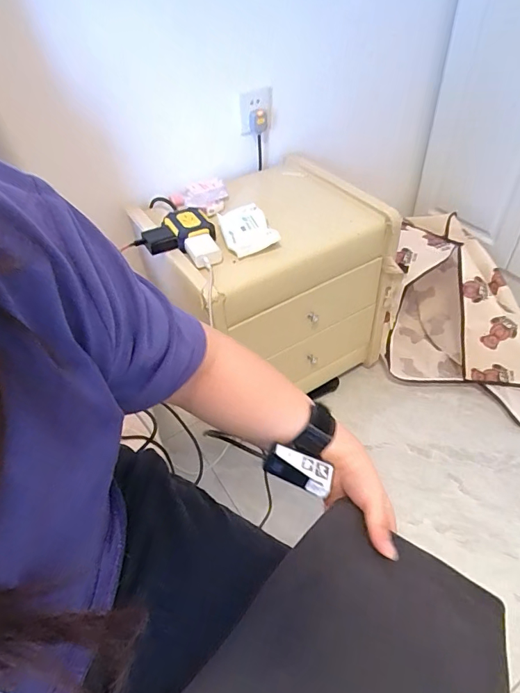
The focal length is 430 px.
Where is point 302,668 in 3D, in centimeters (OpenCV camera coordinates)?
(3.0, 22.9, 30.9)

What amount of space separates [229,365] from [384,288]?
0.699m

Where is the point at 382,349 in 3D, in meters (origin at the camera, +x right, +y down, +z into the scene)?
(0.343, 0.008, 1.213)

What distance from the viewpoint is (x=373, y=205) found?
935 millimetres

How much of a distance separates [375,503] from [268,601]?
0.549 feet

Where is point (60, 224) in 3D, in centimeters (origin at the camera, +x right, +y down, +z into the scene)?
(-11.4, -7.0, 24.8)

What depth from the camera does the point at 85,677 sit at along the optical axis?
0.642ft

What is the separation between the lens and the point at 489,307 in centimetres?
109.2

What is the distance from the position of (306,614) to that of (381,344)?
37.16 inches

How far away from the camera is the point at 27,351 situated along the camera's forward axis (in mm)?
210

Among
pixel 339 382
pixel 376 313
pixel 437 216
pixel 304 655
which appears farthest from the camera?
pixel 437 216

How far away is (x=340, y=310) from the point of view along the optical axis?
1.007m

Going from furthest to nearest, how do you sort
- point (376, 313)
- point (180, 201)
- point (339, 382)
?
1. point (339, 382)
2. point (376, 313)
3. point (180, 201)

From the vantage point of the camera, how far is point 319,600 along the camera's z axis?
13.22 inches

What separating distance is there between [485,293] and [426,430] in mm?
379

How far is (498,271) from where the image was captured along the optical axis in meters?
1.286

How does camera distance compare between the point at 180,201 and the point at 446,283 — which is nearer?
the point at 180,201

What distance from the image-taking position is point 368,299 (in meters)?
1.042

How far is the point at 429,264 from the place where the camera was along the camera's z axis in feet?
3.614

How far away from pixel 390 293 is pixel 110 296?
879 millimetres

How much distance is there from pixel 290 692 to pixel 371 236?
30.60 inches

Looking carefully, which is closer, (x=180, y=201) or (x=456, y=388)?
(x=180, y=201)

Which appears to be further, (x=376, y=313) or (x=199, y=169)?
(x=199, y=169)
